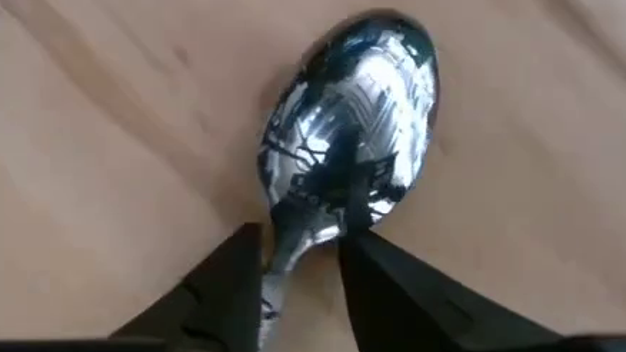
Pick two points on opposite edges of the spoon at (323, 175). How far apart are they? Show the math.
Actual span ≈ 3.0 cm
Edge pixels: (263, 138), (385, 214)
Span in pixels = sqrt((385 - 263)^2 + (214 - 138)^2) = 144 px
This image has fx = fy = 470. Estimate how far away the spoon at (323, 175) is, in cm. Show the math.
Distance from the camera = focal length * actual span / span in pixels = 470 * 3.0 / 144 = 9.8 cm
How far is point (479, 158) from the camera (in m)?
0.100
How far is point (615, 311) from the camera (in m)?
0.099
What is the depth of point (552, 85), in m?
0.095
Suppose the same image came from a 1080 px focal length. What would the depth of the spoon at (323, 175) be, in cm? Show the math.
Distance from the camera = focal length * actual span / span in pixels = 1080 * 3.0 / 144 = 22.5 cm
